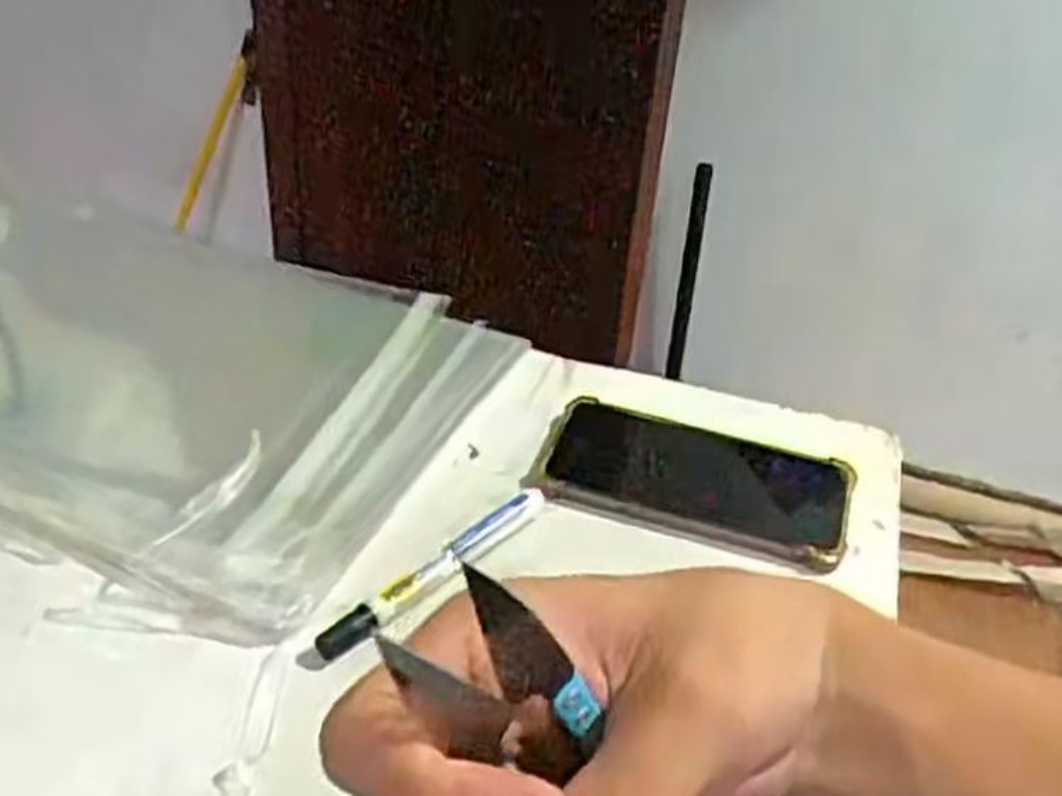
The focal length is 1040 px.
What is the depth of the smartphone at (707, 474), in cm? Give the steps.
Edge pixels: (545, 440), (846, 525)
True size parallel to the image plane ≈ 17.2 cm
Apparent size = √((846 - 545)² + (525 - 440)²) = 313 px
Depth = focal length × true size / apparent size = 1040 × 17.2 / 313 = 57.2 cm
